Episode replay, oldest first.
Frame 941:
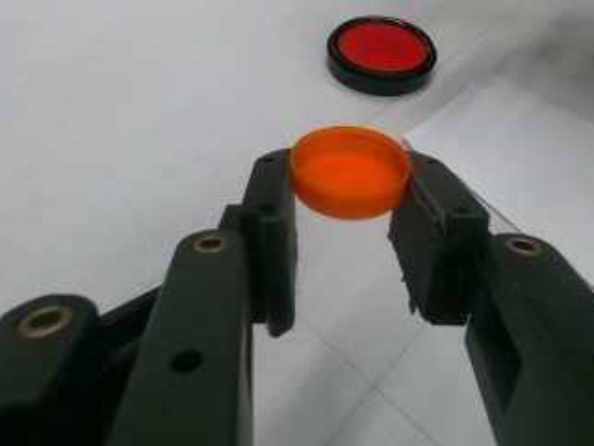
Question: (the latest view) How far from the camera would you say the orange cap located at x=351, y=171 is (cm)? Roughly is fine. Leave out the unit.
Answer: 11

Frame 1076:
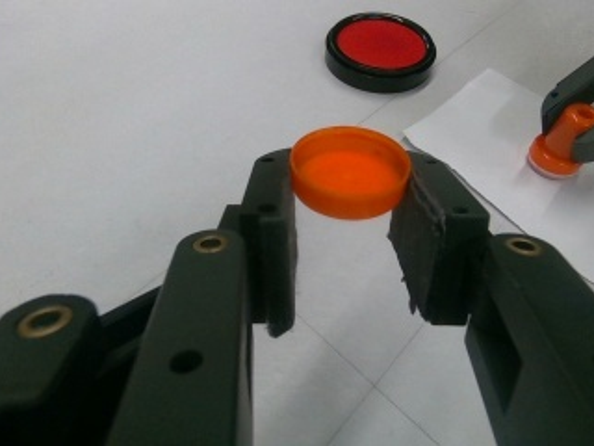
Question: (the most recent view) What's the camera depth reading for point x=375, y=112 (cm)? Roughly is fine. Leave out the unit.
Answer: 23

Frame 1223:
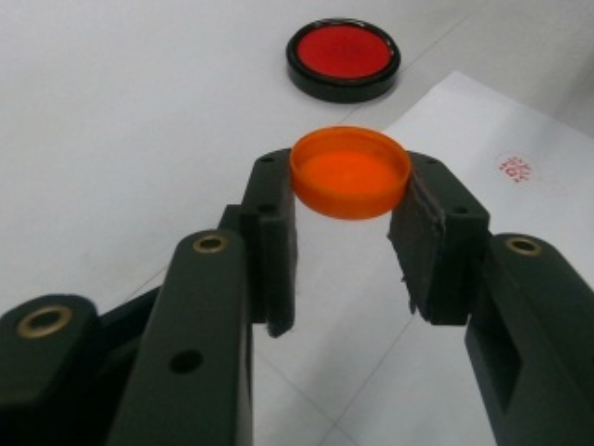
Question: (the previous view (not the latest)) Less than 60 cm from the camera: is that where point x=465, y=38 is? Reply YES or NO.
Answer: YES.

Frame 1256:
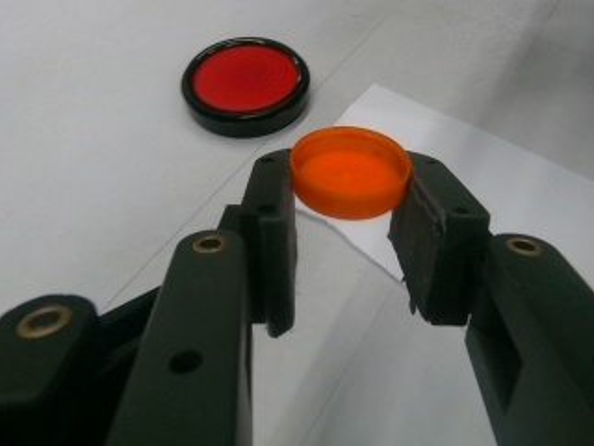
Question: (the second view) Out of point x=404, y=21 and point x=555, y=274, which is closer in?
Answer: point x=555, y=274

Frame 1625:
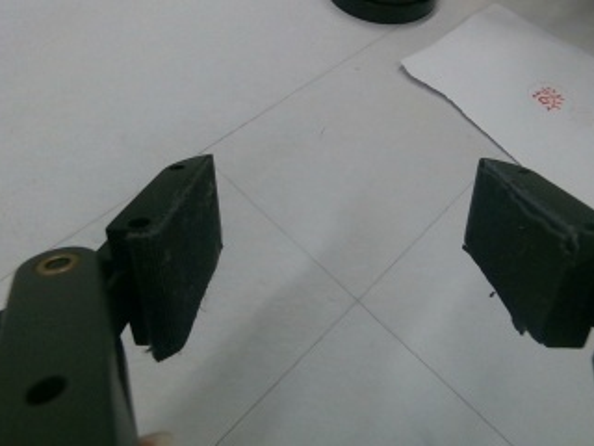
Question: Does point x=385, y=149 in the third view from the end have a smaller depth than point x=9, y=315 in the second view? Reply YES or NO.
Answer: NO.

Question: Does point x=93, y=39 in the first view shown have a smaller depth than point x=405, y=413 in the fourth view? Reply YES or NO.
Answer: NO.

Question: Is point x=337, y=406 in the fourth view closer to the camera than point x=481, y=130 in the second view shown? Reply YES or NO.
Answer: YES.

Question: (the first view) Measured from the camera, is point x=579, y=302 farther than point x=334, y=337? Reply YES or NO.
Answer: NO.

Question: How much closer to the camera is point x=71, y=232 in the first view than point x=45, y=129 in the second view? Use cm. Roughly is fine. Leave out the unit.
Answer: 4

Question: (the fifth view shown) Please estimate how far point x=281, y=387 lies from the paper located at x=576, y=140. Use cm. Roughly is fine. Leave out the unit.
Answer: 18

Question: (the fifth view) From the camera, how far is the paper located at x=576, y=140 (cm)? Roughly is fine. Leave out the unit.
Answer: 19

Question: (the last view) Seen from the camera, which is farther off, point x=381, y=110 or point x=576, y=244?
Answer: point x=381, y=110

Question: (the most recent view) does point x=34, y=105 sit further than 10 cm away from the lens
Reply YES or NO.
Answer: YES.

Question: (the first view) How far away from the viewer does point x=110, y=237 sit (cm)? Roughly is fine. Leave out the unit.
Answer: 18

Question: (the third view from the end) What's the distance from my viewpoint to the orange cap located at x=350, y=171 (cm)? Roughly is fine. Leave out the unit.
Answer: 9

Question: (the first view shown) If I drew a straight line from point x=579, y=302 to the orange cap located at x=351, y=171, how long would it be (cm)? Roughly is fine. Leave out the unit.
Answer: 6

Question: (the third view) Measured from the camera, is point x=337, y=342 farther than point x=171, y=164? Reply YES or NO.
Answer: NO.

